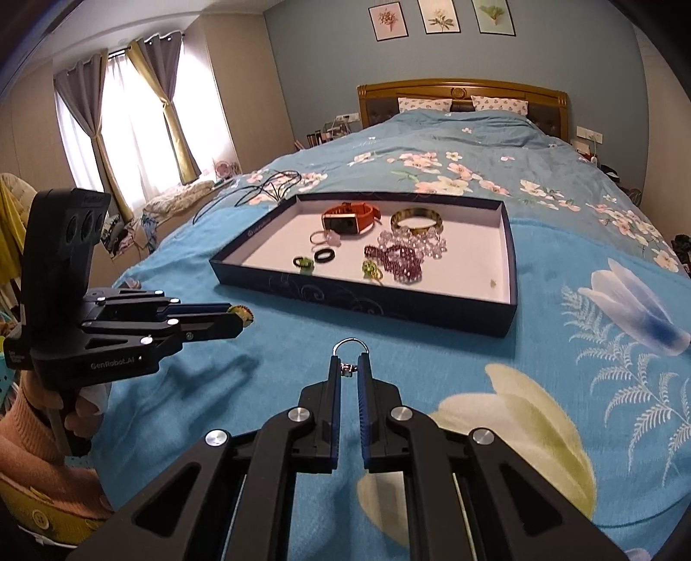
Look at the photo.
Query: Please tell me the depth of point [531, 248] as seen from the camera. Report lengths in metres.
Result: I'd estimate 0.230 metres.
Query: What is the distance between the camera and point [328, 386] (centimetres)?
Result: About 9.0 centimetres.
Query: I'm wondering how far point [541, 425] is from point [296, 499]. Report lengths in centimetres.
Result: Best guess: 14.5 centimetres.
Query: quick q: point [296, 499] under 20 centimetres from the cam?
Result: Yes
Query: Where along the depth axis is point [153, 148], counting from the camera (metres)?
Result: Depth: 1.657 metres.
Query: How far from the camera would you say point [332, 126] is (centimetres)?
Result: That's 227.5 centimetres.
